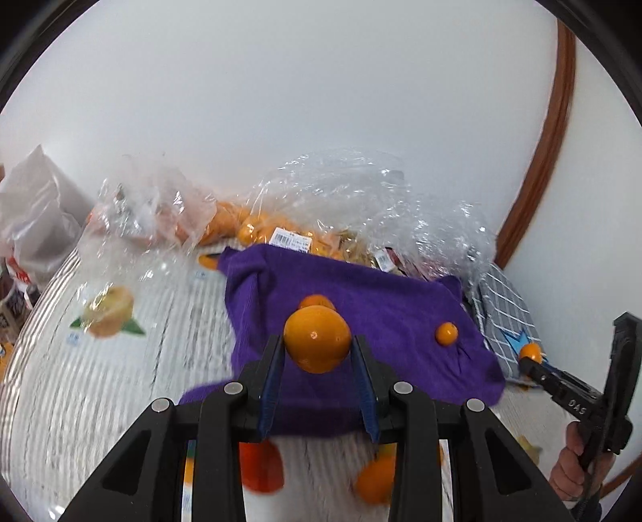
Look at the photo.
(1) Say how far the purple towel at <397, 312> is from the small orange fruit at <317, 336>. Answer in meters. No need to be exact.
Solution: About 0.27 m apart.
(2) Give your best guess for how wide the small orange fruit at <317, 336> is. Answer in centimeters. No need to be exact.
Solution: Probably around 3 cm.
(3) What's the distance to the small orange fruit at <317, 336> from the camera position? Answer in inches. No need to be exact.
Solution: I'd say 4 in.
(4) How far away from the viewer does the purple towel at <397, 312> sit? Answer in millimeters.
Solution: About 346 mm.
